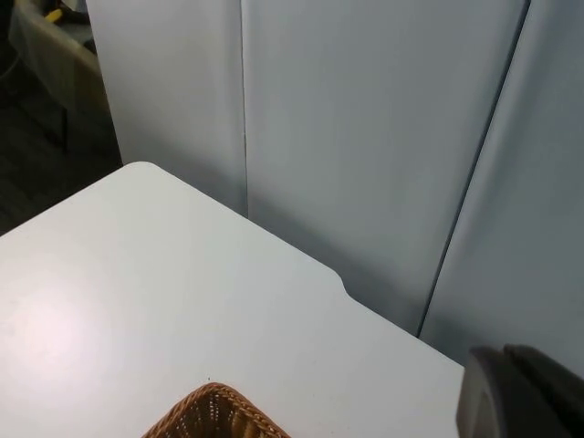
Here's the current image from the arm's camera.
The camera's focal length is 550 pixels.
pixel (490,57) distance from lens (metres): 0.585
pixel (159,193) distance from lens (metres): 1.027
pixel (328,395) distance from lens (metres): 0.754
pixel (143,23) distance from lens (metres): 0.976
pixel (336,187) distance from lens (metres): 0.865
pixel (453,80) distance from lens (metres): 0.626
